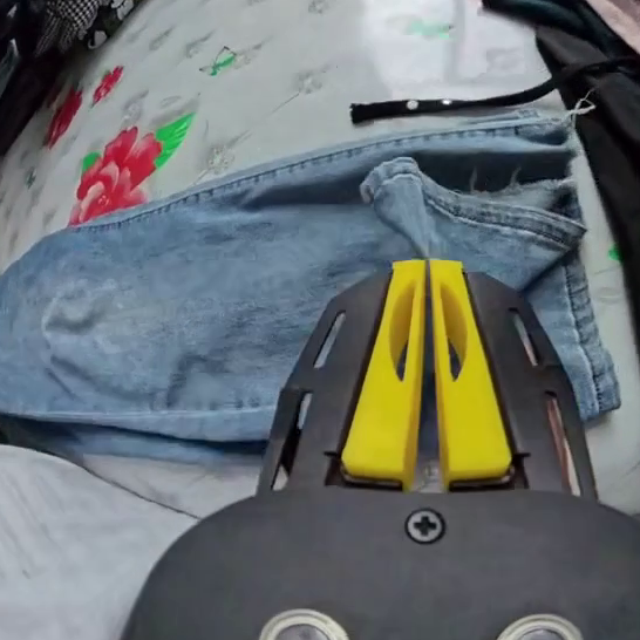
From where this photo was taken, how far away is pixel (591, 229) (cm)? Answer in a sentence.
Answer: In this image, the depth of pixel (591, 229) is roughly 17.0 centimeters.
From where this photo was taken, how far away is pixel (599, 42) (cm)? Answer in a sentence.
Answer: In this image, the depth of pixel (599, 42) is roughly 14.1 centimeters.
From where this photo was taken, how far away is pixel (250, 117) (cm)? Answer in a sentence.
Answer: In this image, the depth of pixel (250, 117) is roughly 27.3 centimeters.
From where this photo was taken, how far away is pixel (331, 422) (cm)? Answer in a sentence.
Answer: In this image, the depth of pixel (331, 422) is roughly 7.3 centimeters.
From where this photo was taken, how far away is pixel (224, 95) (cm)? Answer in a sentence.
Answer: In this image, the depth of pixel (224, 95) is roughly 28.9 centimeters.
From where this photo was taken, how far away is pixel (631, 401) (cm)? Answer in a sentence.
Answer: In this image, the depth of pixel (631, 401) is roughly 15.4 centimeters.
